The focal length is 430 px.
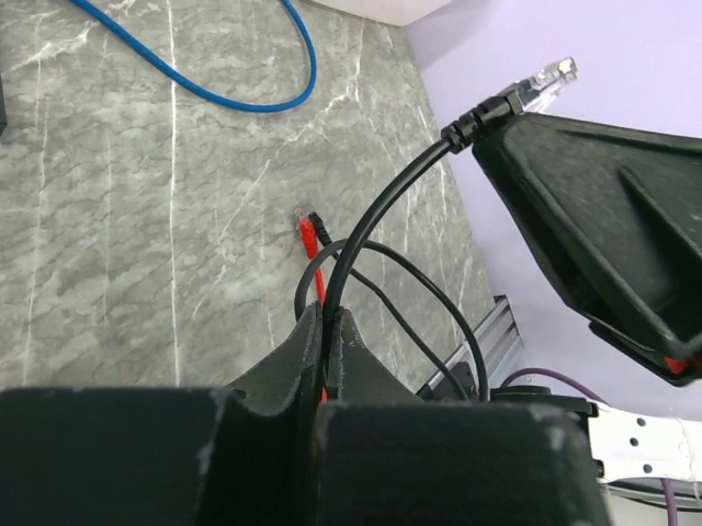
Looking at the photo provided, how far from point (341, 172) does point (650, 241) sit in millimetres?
334

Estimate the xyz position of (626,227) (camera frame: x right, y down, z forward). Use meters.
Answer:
(0.079, -0.011, 0.121)

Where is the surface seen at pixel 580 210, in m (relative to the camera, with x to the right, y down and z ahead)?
(0.066, -0.016, 0.121)

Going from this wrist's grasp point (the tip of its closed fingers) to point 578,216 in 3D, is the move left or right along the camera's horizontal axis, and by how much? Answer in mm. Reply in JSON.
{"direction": "right", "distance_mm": 71}

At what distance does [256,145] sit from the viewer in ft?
1.159

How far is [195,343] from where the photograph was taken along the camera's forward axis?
0.920ft

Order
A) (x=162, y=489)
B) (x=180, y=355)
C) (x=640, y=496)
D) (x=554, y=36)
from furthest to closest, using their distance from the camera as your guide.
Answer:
(x=640, y=496) > (x=554, y=36) > (x=180, y=355) > (x=162, y=489)

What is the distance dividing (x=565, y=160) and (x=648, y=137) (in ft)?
0.076

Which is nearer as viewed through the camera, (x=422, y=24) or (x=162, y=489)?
(x=162, y=489)

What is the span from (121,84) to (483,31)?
49.0cm

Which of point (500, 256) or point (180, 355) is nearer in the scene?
point (180, 355)

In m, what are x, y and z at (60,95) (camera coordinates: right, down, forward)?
(-0.169, -0.099, 0.248)

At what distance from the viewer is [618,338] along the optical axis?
0.485 feet

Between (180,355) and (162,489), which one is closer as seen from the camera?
(162,489)

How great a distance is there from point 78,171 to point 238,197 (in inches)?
4.31

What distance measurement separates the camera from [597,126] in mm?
120

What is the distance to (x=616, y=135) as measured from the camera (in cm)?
11.9

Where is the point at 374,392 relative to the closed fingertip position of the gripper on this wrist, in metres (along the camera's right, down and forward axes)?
(0.010, 0.005, -0.071)

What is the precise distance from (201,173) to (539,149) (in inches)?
9.82

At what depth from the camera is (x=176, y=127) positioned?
0.986 feet

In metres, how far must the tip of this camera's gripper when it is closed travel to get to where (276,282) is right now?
0.199

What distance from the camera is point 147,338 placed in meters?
0.258

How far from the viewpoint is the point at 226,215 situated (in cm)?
31.8

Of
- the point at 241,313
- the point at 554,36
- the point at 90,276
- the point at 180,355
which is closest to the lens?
the point at 90,276

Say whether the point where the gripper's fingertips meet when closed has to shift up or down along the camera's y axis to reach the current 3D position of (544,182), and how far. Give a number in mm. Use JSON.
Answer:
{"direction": "up", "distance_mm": 41}

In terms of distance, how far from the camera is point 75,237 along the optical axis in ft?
0.786

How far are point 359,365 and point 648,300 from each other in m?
0.088
